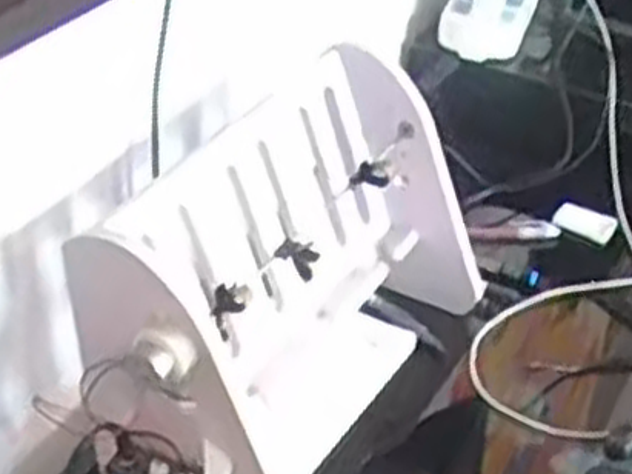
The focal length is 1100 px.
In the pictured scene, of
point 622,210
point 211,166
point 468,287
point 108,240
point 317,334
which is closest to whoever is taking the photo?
point 108,240

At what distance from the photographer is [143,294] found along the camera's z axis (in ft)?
1.823

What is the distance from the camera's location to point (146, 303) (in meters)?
0.556

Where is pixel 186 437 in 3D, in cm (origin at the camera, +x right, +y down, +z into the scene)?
(-7.0, 10.9, 60.2)

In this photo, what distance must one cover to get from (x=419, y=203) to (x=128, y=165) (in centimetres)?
20.7

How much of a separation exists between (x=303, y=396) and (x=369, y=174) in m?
0.144

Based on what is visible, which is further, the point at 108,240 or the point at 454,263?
the point at 454,263

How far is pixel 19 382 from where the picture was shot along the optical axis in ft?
2.121

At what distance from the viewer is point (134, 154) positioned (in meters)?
0.677

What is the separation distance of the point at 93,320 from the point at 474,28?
0.523 meters

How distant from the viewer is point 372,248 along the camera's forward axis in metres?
0.763

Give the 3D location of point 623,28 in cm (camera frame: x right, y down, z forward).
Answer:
(29.2, -19.9, 103.1)

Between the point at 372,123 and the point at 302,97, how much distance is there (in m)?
0.067

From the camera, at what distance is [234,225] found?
0.659 metres

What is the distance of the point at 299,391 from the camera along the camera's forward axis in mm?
685

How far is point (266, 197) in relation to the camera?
68.5cm

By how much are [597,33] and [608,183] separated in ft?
0.490

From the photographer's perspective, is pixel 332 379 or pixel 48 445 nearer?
pixel 48 445

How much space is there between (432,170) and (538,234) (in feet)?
0.546

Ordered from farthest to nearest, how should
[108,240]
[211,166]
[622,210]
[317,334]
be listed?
[622,210], [317,334], [211,166], [108,240]

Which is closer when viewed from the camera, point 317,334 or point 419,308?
point 317,334

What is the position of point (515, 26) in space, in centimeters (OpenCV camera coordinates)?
(17.9, -18.8, 97.8)

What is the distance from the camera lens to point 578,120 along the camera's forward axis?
0.933 m
